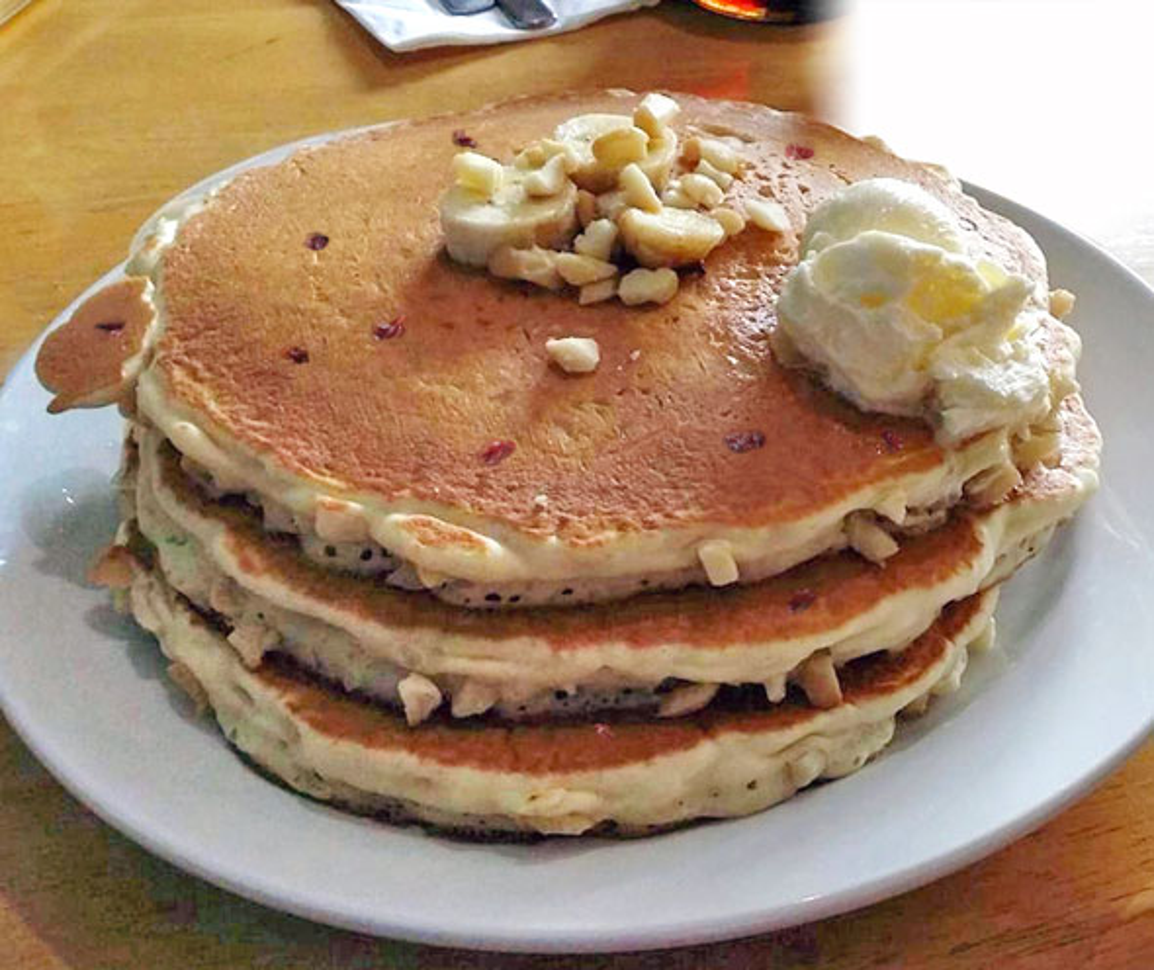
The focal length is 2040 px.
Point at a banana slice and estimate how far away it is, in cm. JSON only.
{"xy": [507, 218], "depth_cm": 41.1}
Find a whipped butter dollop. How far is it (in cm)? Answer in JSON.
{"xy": [912, 315], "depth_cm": 37.0}
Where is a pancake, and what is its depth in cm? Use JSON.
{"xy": [491, 374], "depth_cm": 39.0}
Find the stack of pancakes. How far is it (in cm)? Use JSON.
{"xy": [538, 499], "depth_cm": 36.7}
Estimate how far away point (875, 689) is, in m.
0.377
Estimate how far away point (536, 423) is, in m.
0.381
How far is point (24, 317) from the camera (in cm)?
53.3
